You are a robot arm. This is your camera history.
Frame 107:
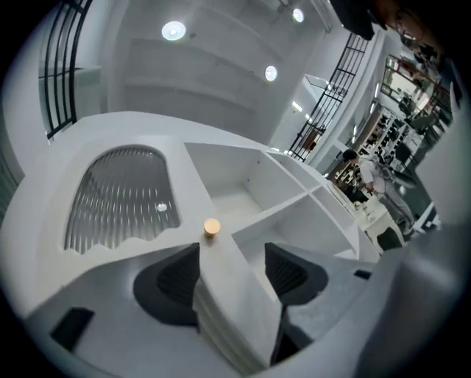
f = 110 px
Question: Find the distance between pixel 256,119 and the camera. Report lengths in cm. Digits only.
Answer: 497.5

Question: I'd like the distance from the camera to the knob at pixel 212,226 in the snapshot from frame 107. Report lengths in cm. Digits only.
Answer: 13.4

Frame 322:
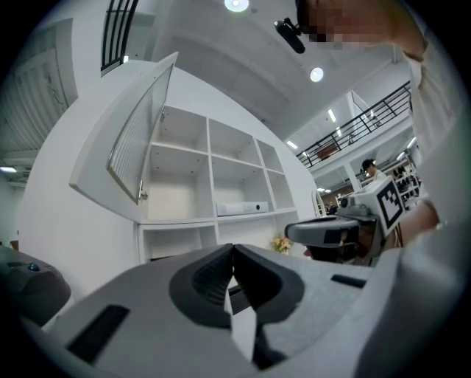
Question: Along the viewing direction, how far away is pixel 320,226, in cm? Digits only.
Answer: 12.4

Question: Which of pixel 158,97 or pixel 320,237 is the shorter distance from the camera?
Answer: pixel 320,237

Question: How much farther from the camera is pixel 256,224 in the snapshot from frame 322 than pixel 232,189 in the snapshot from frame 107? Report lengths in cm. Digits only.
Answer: 22.1

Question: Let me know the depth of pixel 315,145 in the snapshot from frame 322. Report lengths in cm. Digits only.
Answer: 395.9

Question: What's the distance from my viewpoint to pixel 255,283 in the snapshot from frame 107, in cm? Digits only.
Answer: 11.6

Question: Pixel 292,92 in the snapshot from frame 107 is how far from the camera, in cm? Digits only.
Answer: 392.4

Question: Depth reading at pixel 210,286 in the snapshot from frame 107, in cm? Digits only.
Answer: 10.0

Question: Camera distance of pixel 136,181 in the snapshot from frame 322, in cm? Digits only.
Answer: 25.6

